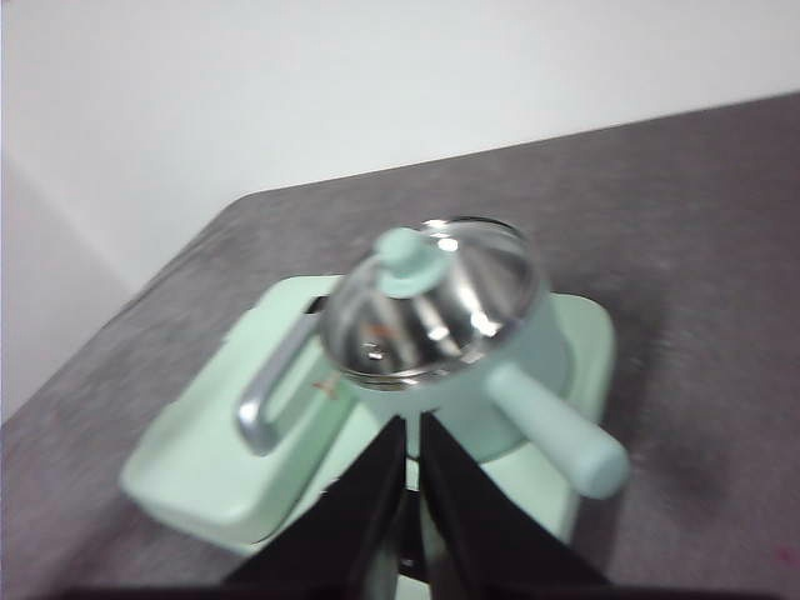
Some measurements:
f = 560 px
Suppose you tipped the photo onto its side so its top edge faced right. Which of the lid or the chrome handle would sit nearer the left edge?
the chrome handle
Facing the camera, which way do I nudge the chrome handle so it gets nearer the lid, my left or right?
left
With 12 o'clock as straight ahead, which is closer to the direction of the chrome handle for a viewer in front of the camera looking back at it: 9 o'clock or 3 o'clock?
3 o'clock
